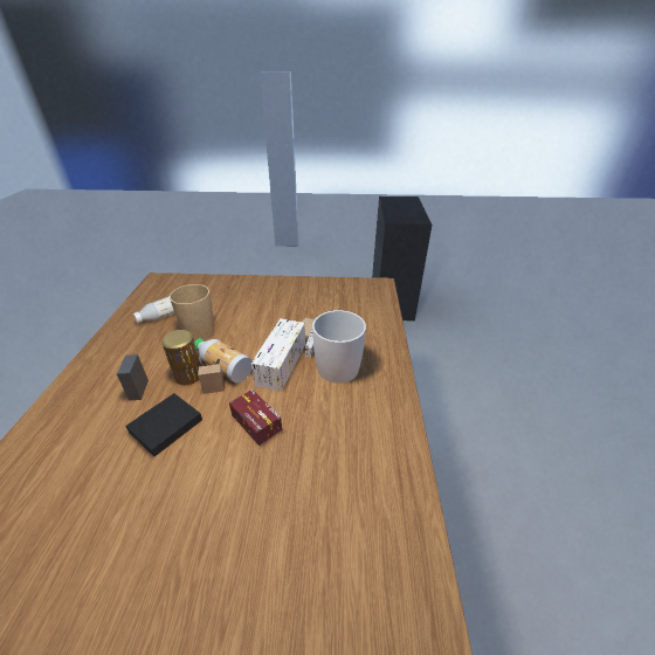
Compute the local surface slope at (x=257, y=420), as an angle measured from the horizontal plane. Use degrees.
0
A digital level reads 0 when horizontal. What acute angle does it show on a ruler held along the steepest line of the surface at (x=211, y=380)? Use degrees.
90
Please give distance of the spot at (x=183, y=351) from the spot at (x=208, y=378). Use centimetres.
8
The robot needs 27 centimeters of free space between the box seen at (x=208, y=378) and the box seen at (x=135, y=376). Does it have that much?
nope
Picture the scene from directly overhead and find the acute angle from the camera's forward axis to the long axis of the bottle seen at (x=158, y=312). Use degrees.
49
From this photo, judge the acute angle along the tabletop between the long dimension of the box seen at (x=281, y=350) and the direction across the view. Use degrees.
74
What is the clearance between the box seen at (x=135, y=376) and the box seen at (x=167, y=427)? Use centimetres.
6
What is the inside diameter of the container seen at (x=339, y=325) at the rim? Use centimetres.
11
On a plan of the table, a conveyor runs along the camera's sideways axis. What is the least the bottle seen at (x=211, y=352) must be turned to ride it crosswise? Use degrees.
54
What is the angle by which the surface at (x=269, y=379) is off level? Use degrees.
90
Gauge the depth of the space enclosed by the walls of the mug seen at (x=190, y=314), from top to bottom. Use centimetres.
13
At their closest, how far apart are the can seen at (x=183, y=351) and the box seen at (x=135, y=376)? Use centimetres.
6
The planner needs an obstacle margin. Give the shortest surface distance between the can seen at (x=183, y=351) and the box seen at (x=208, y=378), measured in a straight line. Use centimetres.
2
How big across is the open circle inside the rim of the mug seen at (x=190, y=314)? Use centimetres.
9
